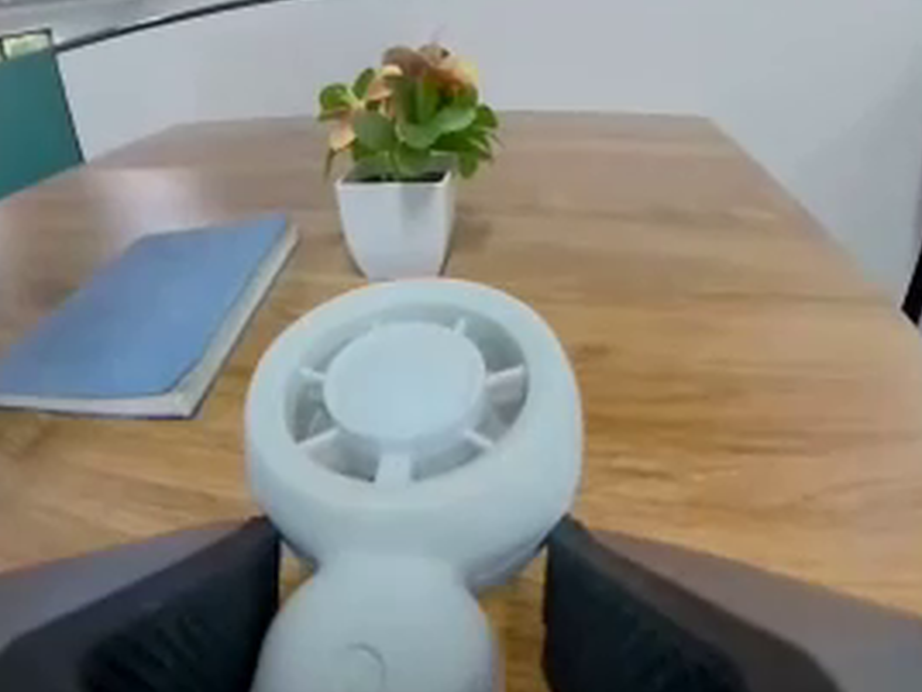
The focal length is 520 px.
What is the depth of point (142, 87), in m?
1.004
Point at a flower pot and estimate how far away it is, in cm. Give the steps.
Position in the image: (397, 228)
Edges: (341, 232), (451, 224)
Apparent size = √((451 − 341)² + (232 − 224)²) = 110 px
True size ≈ 6.9 cm
Distance from the camera = focal length × true size / apparent size = 520 × 6.9 / 110 = 32.6 cm
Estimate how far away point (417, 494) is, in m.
0.082
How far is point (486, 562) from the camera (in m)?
0.083
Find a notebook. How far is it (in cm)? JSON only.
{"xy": [153, 328], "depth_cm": 27.9}
